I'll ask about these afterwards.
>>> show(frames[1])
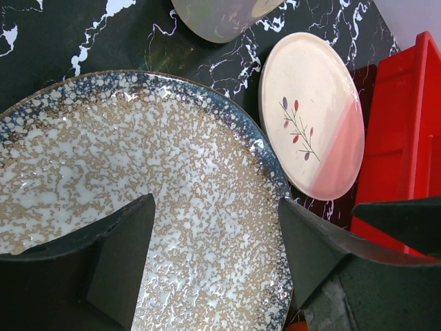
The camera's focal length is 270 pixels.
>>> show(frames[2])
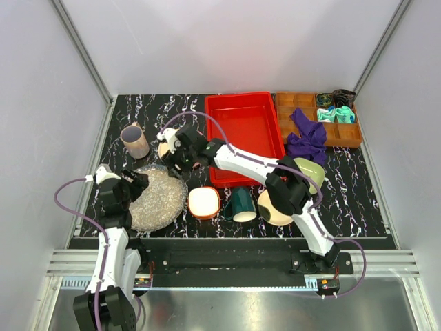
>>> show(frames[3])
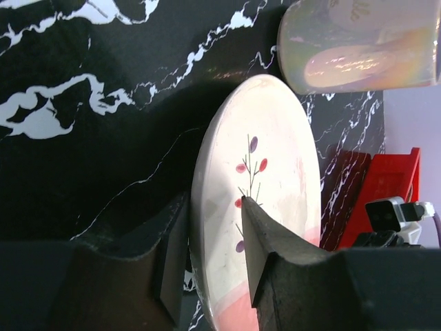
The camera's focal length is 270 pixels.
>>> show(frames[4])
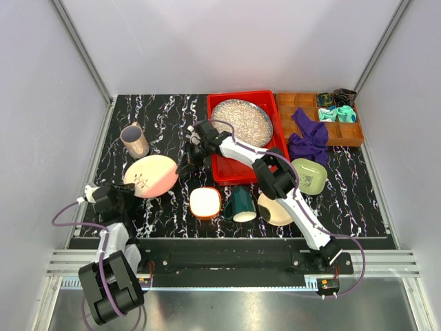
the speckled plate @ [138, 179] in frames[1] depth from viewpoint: 19.9 centimeters.
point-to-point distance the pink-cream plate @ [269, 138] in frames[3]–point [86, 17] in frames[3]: 15.2 centimeters.
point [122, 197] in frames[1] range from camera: 19.1 centimeters.
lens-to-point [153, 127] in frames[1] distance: 20.9 centimeters.
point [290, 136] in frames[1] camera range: 30.4 centimeters.
